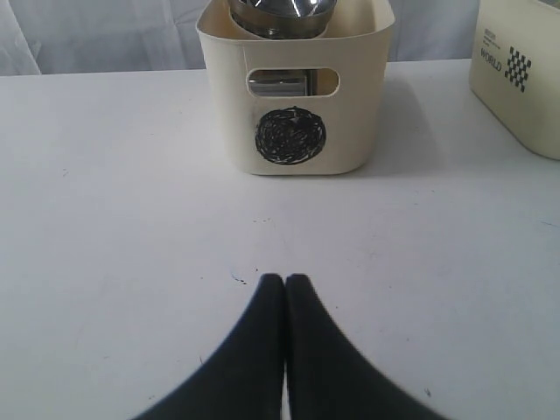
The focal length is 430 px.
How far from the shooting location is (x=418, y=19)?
27.72 inches

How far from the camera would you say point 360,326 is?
0.955ft

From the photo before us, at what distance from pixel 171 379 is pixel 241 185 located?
21.1cm

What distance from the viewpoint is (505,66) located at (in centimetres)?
48.0

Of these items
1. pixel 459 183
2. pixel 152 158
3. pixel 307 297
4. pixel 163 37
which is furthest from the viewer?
pixel 163 37

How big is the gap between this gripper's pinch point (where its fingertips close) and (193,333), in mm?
192

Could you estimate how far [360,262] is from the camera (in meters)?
0.341

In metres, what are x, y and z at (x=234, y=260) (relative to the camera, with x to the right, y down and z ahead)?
(-0.036, 0.056, 0.346)

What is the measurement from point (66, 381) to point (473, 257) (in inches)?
11.81

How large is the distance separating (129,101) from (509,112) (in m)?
0.486

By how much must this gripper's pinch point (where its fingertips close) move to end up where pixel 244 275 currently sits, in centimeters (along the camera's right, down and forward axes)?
(-2.8, 3.3, 21.3)

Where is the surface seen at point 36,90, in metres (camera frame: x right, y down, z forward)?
(-0.366, -0.151, 0.657)

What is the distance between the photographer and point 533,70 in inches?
16.81

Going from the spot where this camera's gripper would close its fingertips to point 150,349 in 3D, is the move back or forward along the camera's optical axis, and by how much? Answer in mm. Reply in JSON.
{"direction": "forward", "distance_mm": 163}

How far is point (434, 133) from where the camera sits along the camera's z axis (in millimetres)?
504

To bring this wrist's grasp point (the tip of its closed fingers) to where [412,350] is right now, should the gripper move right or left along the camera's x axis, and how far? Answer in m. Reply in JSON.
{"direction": "right", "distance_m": 0.083}

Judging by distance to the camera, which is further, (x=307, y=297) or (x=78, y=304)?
(x=78, y=304)

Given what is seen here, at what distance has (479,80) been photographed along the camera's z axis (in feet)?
1.816

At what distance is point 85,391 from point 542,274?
1.062 ft

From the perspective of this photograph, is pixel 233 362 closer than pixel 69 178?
Yes

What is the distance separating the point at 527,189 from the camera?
41.0cm

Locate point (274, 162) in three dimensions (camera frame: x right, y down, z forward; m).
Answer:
(-0.004, -0.028, 0.429)

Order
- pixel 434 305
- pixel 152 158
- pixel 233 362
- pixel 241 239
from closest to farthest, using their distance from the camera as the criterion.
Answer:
pixel 233 362 < pixel 434 305 < pixel 241 239 < pixel 152 158

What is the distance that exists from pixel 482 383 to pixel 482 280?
0.283 ft

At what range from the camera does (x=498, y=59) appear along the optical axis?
0.494 meters

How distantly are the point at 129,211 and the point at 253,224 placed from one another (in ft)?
0.392

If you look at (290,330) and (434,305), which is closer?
(290,330)
